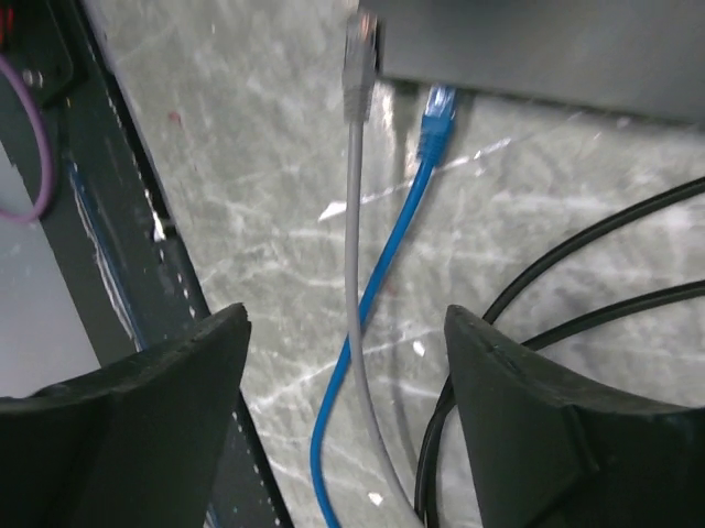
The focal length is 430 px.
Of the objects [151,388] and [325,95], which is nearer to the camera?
[151,388]

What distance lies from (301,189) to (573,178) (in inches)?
5.45

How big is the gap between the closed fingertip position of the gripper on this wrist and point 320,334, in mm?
114

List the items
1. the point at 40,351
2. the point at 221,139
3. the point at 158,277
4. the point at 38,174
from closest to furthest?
the point at 221,139, the point at 158,277, the point at 38,174, the point at 40,351

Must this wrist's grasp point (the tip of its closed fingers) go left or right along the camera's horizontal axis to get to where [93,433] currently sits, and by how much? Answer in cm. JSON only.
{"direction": "left", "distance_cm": 3.6}

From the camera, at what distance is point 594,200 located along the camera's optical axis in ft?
0.613

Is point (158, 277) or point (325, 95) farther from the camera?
point (158, 277)

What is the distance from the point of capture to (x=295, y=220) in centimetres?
25.0

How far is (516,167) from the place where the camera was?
0.646 ft

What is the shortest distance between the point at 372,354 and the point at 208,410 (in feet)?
0.468

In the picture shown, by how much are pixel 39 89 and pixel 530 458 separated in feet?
1.241

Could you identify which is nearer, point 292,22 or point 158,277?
point 292,22

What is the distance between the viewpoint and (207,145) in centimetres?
26.5

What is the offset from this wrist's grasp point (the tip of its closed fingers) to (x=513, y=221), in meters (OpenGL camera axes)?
(0.077, 0.037, -0.053)

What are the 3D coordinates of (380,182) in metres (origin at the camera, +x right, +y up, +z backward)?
(0.010, 0.041, -0.224)

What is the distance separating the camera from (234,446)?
0.304m

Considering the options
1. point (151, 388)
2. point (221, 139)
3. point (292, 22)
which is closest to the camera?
point (151, 388)

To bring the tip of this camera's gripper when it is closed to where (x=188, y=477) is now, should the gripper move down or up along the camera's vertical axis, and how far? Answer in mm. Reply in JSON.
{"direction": "down", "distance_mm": 33}

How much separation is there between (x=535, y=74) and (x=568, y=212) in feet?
0.206

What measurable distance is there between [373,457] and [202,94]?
24.2cm

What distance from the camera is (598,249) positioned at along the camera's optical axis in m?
0.190

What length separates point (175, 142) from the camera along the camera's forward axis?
0.275 m

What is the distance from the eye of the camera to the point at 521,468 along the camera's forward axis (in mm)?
80

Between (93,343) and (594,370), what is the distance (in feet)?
1.167

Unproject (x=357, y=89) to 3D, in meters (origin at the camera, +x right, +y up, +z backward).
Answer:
(-0.001, 0.072, -0.181)

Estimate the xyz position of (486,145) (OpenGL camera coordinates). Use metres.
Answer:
(0.058, 0.054, -0.200)

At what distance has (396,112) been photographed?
21.4 cm
